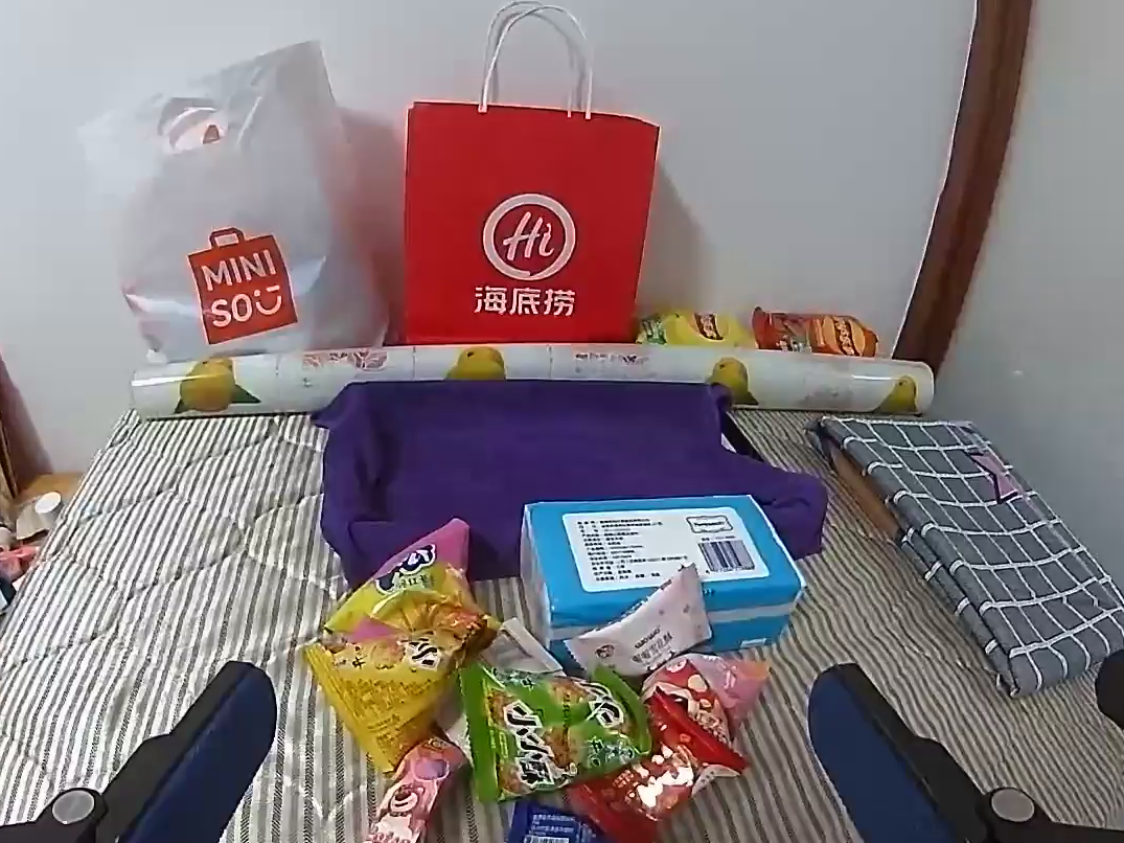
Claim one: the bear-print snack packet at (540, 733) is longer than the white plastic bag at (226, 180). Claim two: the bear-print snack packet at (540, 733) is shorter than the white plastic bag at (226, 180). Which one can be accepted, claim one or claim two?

claim two

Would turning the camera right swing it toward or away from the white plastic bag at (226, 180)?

away from

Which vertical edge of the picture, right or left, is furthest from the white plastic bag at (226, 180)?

right

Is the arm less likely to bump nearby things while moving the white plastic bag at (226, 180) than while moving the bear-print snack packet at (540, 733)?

no

